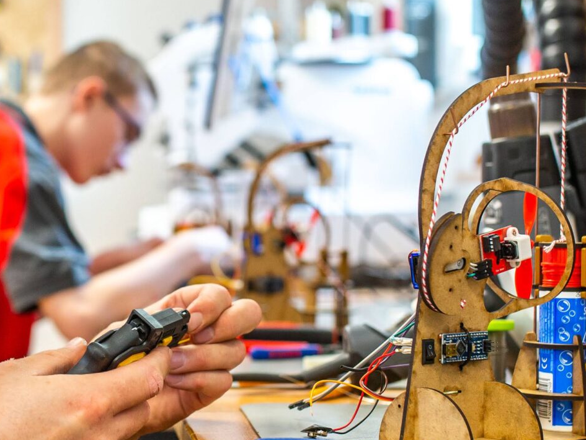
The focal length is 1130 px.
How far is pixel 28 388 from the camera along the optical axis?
0.74 meters

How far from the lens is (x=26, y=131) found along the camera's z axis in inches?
91.6

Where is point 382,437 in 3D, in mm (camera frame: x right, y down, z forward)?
(67, 167, 884)

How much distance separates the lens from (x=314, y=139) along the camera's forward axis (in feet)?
8.86

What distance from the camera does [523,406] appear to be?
0.88 meters

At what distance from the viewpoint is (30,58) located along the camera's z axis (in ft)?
16.8

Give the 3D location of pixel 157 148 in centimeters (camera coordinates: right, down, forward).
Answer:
(-62, -33, 510)

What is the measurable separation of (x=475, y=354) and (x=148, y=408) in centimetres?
25

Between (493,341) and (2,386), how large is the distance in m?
0.51

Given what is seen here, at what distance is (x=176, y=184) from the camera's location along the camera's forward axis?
3619 mm

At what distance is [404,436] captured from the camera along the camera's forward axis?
86 centimetres

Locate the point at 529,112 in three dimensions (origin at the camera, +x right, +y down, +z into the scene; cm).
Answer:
(25, -12, 127)

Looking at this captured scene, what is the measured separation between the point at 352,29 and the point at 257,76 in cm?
78

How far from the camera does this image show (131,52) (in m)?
5.24

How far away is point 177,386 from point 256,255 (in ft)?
3.35

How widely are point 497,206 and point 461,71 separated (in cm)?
205

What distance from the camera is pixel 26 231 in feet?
6.69
